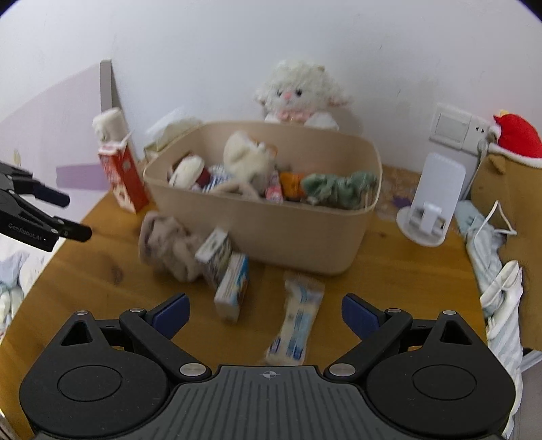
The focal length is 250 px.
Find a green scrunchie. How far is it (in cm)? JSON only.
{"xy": [339, 186], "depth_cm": 27.1}
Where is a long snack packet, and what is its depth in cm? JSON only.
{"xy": [298, 325], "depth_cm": 25.0}
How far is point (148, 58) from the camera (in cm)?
44.6
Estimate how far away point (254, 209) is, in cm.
24.7
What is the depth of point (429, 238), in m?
0.35
